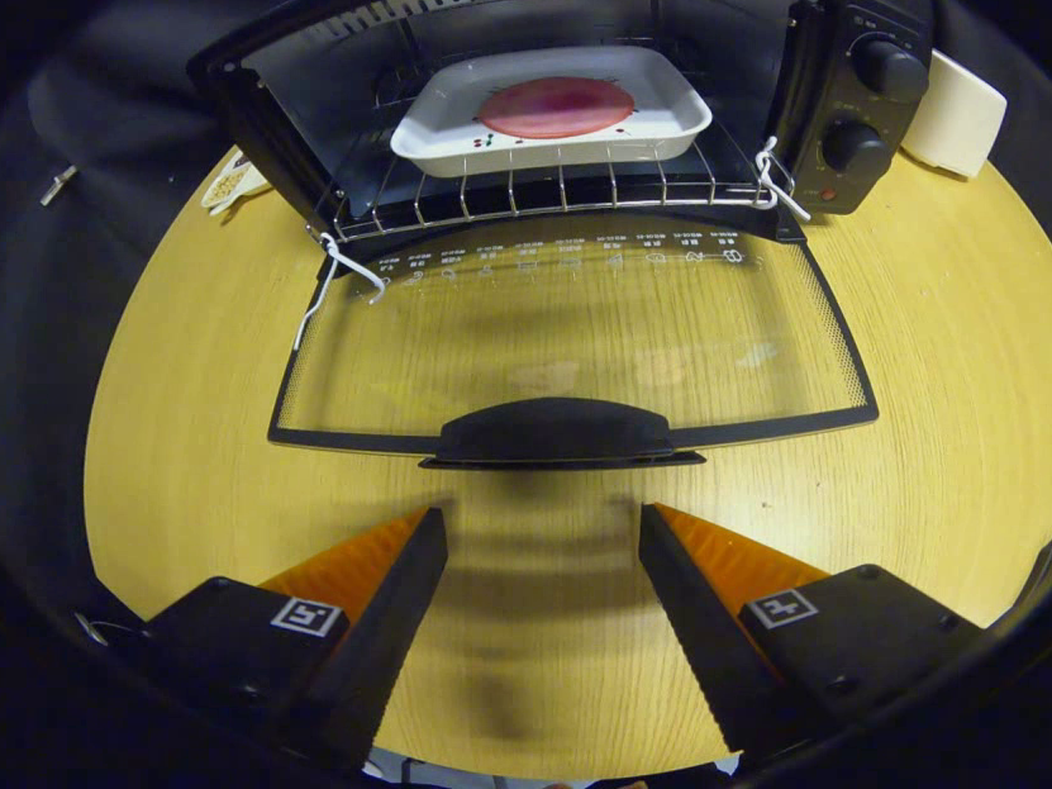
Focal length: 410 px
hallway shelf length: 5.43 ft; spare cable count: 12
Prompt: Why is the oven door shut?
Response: It isn't; the door is open.

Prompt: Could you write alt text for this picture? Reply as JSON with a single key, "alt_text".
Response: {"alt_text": "An open black toaster oven on a round wooden table, with a white tray holding a flat pinkish-red item on its wire rack and two gripper jaws in the foreground."}

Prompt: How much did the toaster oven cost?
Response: Can't tell from the photo.

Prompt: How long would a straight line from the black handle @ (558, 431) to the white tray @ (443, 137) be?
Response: 17.5 cm

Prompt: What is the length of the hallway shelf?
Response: 5.43 ft

